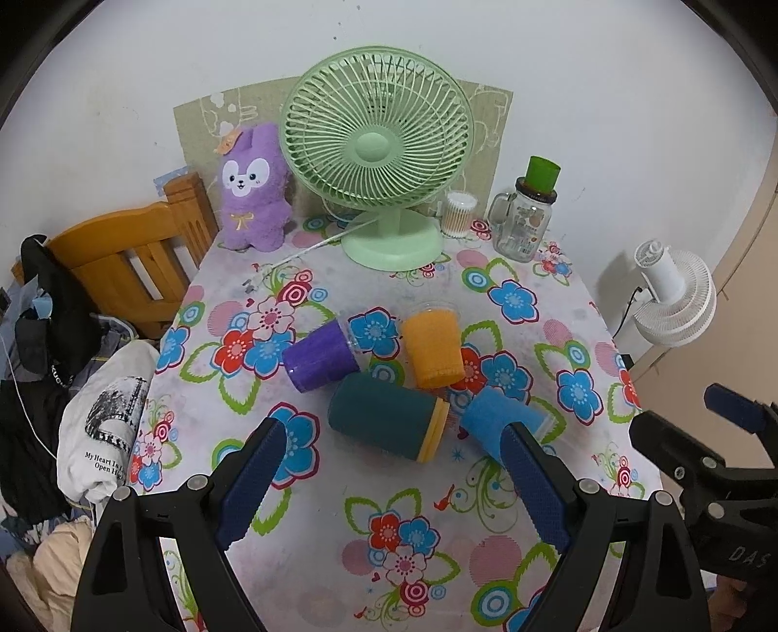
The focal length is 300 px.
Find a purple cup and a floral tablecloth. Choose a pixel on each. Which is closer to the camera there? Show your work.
Purple cup: at (320, 356), depth ≈ 29.6 cm
Floral tablecloth: at (340, 544), depth ≈ 23.7 cm
Comparison: 23.7 < 29.6
Answer: floral tablecloth
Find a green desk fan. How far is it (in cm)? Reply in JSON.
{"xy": [377, 150], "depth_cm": 26.4}
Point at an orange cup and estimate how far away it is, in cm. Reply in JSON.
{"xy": [434, 350], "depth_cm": 31.4}
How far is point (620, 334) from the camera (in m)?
1.009
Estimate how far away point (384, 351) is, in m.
0.370
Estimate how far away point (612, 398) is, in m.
0.337
